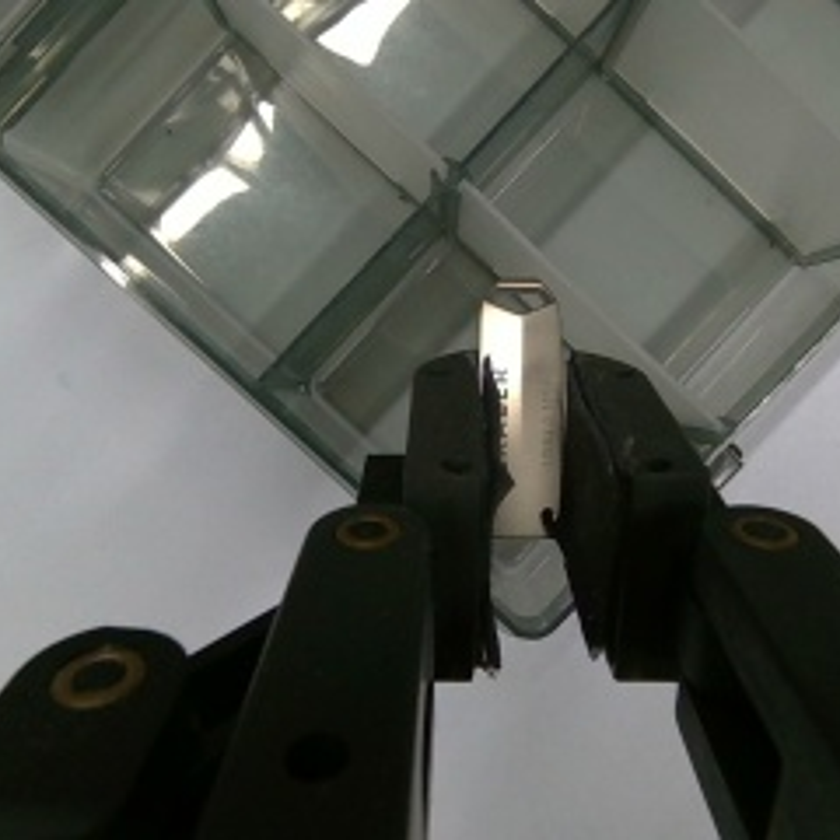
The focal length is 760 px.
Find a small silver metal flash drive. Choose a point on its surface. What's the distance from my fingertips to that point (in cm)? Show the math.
Where the fingertips would meet: at (541, 470), depth ≈ 11.4 cm
Small silver metal flash drive: at (519, 309), depth ≈ 10.4 cm
Ahead = object depth - fingertip depth = 10.4 - 11.4 = -1.0 cm
Right of the fingertips ≈ -0.4 cm
Down from the fingertips ≈ -2.3 cm
Total distance = √(ahead² + right² + down²) = √((-1.0)² + (-0.4)² + (-2.3)²) = 2.5 cm
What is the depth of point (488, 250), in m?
0.151
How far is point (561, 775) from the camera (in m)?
0.172
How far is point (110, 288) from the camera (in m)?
0.163
